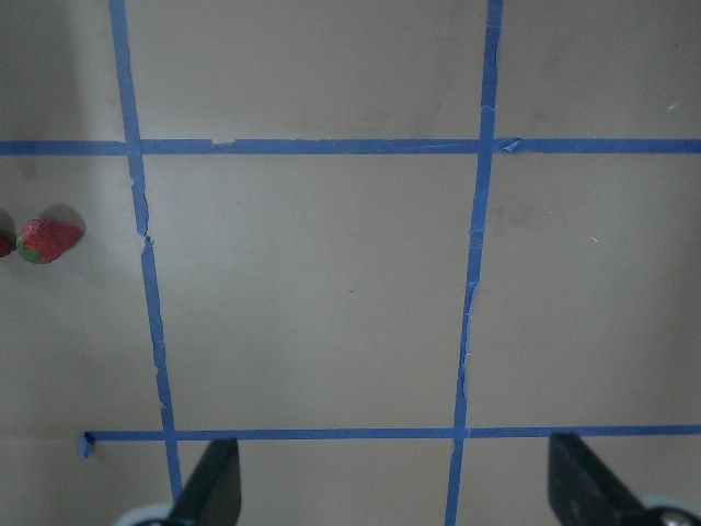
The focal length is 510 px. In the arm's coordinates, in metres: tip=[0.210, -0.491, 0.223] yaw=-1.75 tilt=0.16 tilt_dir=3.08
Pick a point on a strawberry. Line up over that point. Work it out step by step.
Strawberry: pixel (45, 240)
Going straight down, the gripper lands at: (364, 263)
Gap right in the image: about -0.216 m
Gap up in the image: about 0.031 m
Image right, in the arm's axes = (cos(yaw), sin(yaw)) = (cos(-1.75), sin(-1.75)) = (-0.178, -0.984)
Image up, in the arm's axes = (-sin(yaw), cos(yaw)) = (0.984, -0.178)
Move = gap right * image right + gap up * image up = -0.216 * (-0.178, -0.984) + 0.031 * (0.984, -0.178) = (0.069, 0.207) m
Goal = tip + move = (0.210, -0.491) + (0.069, 0.207) = (0.279, -0.284) m
Length of the move = sqrt(0.069^2 + 0.207^2) = 0.218 m
Lined up before moving (within 0.02 m)? 0.218 >= 0.02, so no
